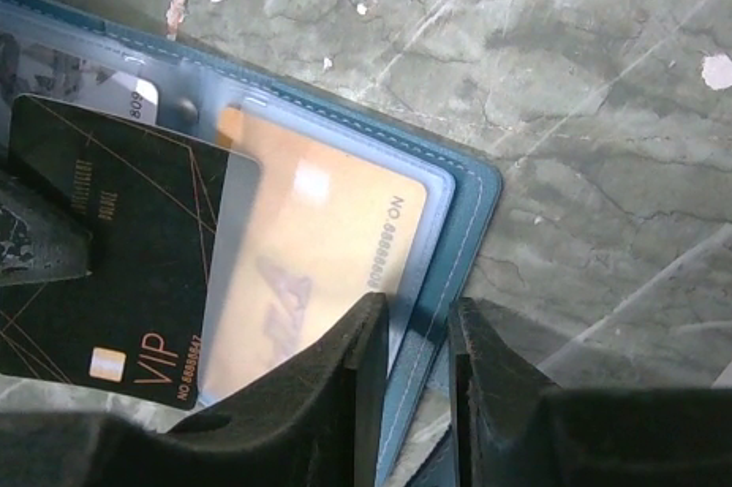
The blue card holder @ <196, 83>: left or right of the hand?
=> left
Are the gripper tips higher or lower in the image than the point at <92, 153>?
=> lower
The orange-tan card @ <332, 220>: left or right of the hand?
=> left
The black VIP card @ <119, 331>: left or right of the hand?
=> left
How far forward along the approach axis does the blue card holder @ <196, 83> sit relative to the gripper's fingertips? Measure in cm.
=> 3.7
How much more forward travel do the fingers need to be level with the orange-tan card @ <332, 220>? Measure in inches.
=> 0.5
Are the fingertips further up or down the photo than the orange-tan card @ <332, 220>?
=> down
